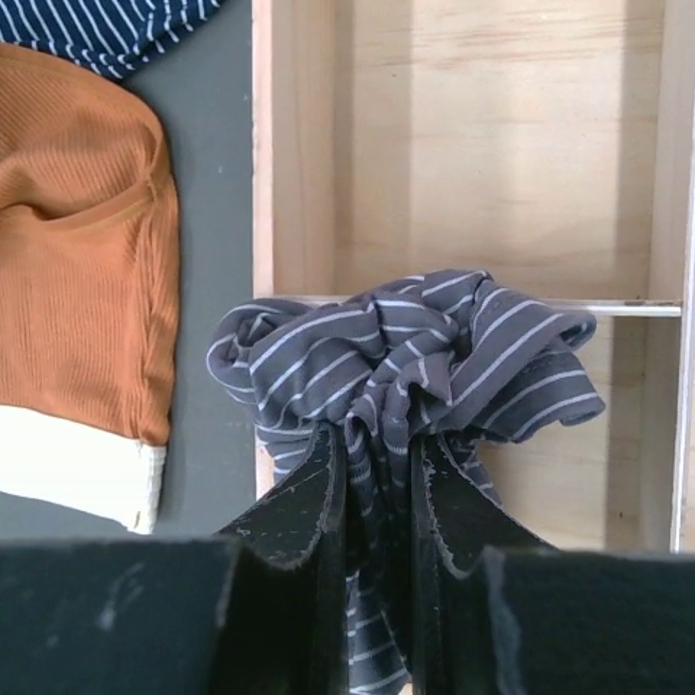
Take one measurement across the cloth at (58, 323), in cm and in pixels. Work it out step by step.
Real span ≈ 17.6 cm
Opposite edges: (58, 60), (58, 503)
Apparent span = 503 − 60 = 443 px
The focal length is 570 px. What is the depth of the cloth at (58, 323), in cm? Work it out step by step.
Depth = focal length × real span ÷ apparent span = 570 × 17.6 ÷ 443 = 22.6 cm
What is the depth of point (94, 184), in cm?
20.9
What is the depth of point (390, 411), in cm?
12.1
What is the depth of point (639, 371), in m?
0.18
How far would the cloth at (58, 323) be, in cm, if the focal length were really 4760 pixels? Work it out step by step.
Depth = focal length × real span ÷ apparent span = 4760 × 17.6 ÷ 443 = 189.1 cm
